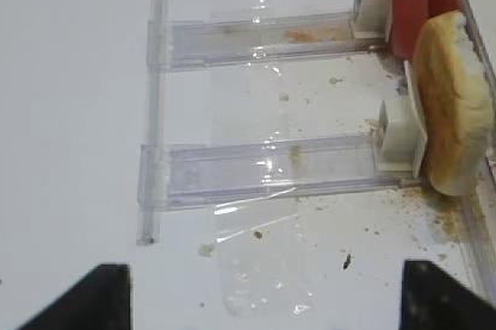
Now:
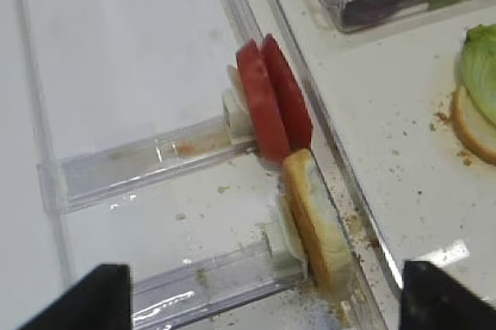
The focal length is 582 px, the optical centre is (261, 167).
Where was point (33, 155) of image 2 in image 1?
[146, 15]
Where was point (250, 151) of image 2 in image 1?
[373, 50]
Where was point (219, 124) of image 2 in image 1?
[344, 20]
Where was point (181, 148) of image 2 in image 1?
[299, 35]
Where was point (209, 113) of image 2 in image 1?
[334, 9]
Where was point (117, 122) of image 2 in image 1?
[237, 1]
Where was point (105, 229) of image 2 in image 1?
[202, 93]
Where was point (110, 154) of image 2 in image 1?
[223, 28]
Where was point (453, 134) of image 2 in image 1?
out of view
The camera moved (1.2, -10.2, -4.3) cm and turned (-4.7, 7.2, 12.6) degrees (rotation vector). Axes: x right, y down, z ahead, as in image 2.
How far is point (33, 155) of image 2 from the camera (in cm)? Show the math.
Same point in image 1: (146, 15)
Lens distortion: small
With the camera's turn undone = (146, 15) rotated by (4.7, -7.2, -12.6) degrees = (26, -5)
Shift in y = -5 − 155 = -160 px
Pixels from centre = -5 − 167 = -172 px
Depth = (focal length × move down − pixels from centre × move ahead) / shift = (582 × (-10.2) − (-172) × (-4.3)) / (-160) = (-5936.4 − 739.6) / (-160) = -6676 / (-160) = 41.7 cm
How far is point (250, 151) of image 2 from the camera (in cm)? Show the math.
Same point in image 1: (373, 50)
Lens distortion: small
With the camera's turn undone = (373, 50) rotated by (4.7, -7.2, -12.6) degrees = (267, -12)
Shift in y = -12 − 151 = -163 px
Pixels from centre = -12 − 167 = -179 px
Depth = (focal length × move down − pixels from centre × move ahead) / shift = (582 × (-10.2) − (-179) × (-4.3)) / (-163) = (-5936.4 − 769.7) / (-163) = -6706.1 / (-163) = 41.1 cm
